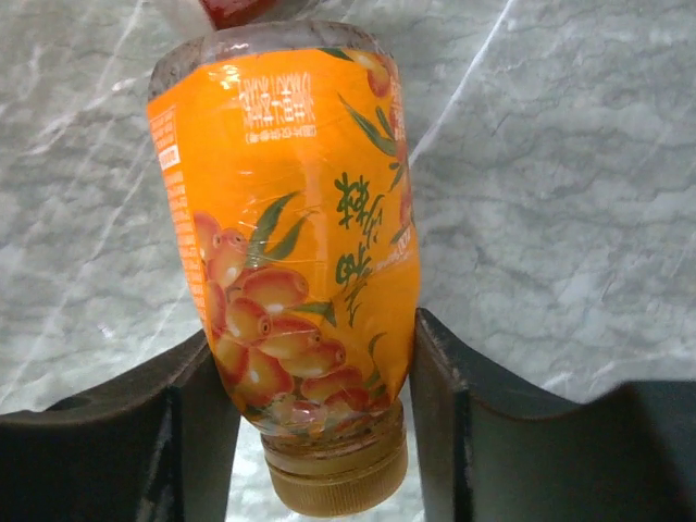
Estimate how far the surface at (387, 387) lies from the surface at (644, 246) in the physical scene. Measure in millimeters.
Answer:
100 millimeters.
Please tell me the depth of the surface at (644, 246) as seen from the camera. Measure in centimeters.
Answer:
15.2 centimeters.
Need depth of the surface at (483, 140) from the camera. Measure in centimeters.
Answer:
15.3 centimeters.
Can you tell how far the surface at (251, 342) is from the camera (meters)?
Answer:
0.100 meters.
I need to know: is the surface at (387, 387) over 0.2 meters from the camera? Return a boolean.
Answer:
False
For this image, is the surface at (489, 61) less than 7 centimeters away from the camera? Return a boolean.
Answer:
False
